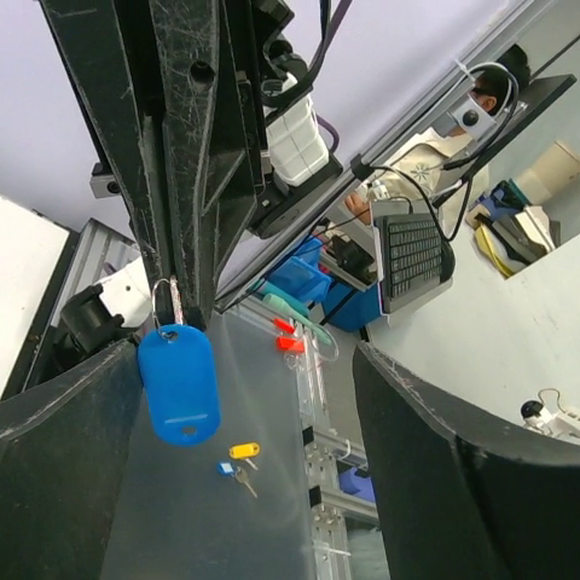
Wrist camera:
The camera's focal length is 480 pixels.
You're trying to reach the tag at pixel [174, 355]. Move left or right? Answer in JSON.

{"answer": "left"}

